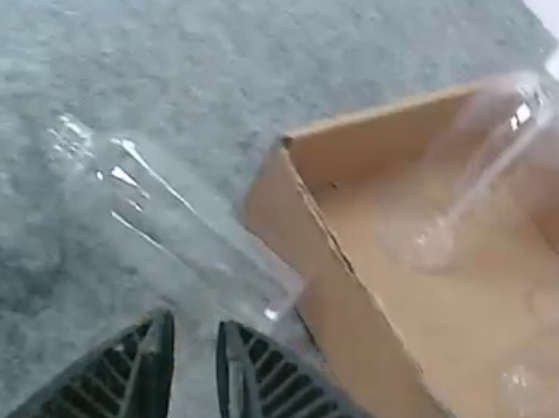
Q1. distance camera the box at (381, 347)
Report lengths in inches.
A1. 10.4 in

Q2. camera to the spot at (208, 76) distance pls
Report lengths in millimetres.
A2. 345 mm

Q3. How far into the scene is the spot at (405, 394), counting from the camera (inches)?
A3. 10.3 in

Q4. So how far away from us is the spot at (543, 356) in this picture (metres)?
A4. 0.353 m

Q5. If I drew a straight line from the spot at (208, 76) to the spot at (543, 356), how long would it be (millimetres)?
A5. 223 mm

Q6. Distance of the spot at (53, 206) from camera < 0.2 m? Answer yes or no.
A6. no

